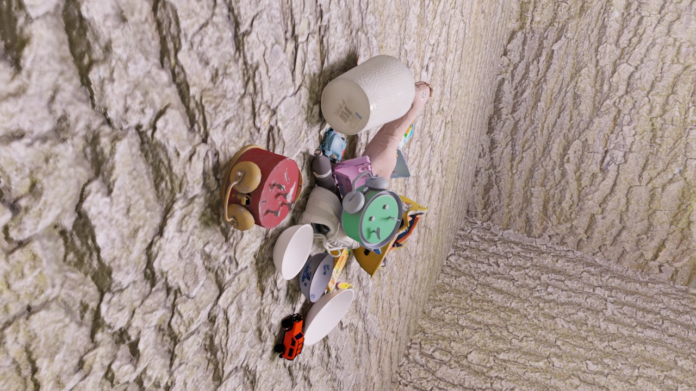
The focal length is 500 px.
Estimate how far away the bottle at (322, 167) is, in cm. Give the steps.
Opposite edges: (319, 147), (328, 190)
Real span ≈ 8.4 cm
Span in the image = √((328 − 319)² + (190 − 147)²) = 44 px
Distance from the camera = focal length × real span ÷ span in the image = 500 × 8.4 ÷ 44 = 95.5 cm
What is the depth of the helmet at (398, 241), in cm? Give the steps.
Opposite edges: (417, 203), (361, 267)
Real span ≈ 22.5 cm
Span in the image = √((417 − 361)² + (267 − 203)²) = 85 px
Distance from the camera = focal length × real span ÷ span in the image = 500 × 22.5 ÷ 85 = 132.4 cm
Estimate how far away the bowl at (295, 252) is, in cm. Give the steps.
Opposite edges: (308, 224), (284, 279)
Real span ≈ 11.3 cm
Span in the image = √((308 − 284)² + (279 − 224)²) = 60 px
Distance from the camera = focal length × real span ÷ span in the image = 500 × 11.3 ÷ 60 = 94.2 cm
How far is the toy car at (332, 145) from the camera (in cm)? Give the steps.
Opposite edges: (338, 132), (327, 157)
Real span ≈ 5.5 cm
Span in the image = √((338 − 327)² + (157 − 132)²) = 27 px
Distance from the camera = focal length × real span ÷ span in the image = 500 × 5.5 ÷ 27 = 101.9 cm
